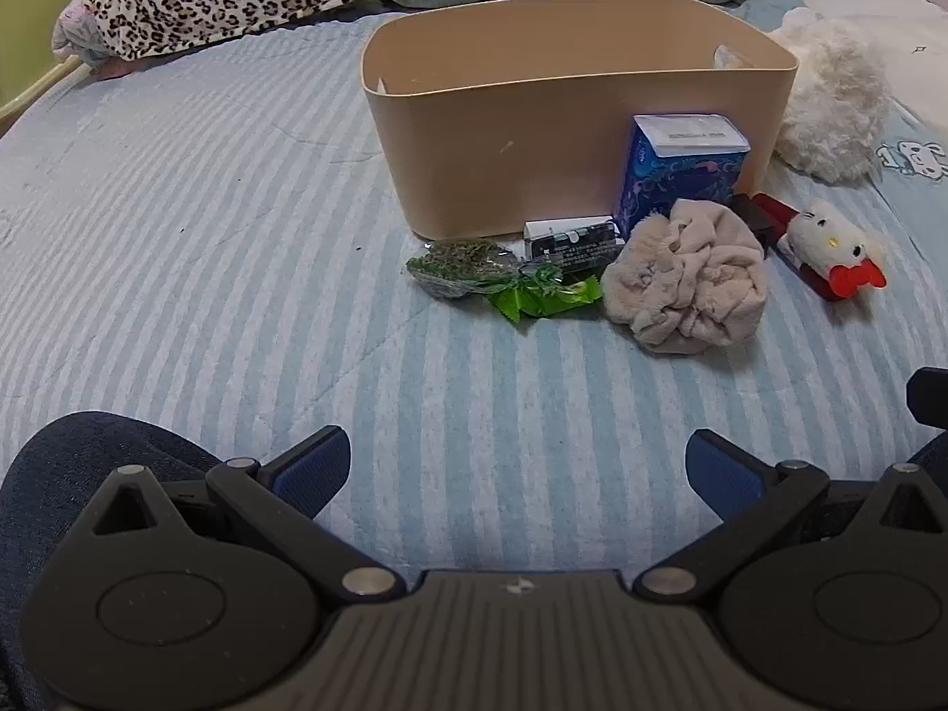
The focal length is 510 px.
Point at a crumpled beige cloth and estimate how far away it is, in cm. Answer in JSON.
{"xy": [691, 281], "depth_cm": 25.0}
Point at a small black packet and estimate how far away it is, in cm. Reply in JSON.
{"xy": [575, 246], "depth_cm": 29.0}
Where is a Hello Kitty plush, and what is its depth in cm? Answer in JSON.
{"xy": [831, 257], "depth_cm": 28.4}
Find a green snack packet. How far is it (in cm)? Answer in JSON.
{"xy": [499, 277], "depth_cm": 28.4}
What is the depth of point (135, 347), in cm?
28.8
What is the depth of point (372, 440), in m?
0.25
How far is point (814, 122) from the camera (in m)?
0.36
